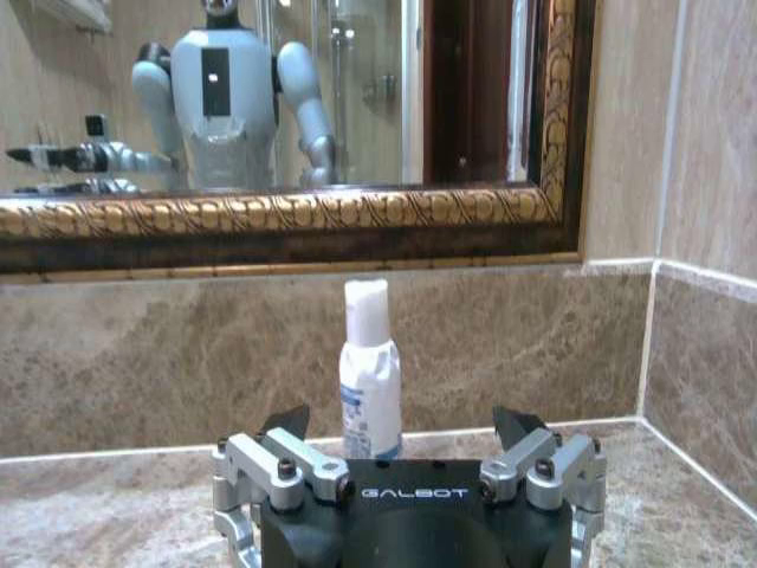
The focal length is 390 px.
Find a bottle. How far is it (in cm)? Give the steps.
Pixel: (369, 376)
Opposite edges: (339, 370), (399, 368)
Span in the image = sqrt((399 - 339)^2 + (370 - 368)^2) = 60 px
Real span: about 3.7 cm
Depth = focal length * real span / span in the image = 390 * 3.7 / 60 = 24.1 cm
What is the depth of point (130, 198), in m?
0.325
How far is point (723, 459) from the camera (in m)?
0.305
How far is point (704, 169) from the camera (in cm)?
33.2
